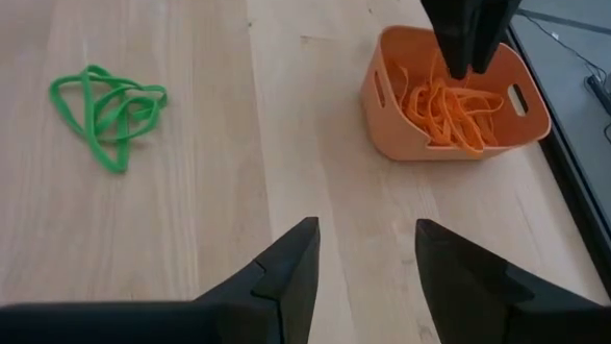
Question: Check whether the orange basket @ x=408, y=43 sits less than 0.3 m away from the jaw tips.
Answer: yes

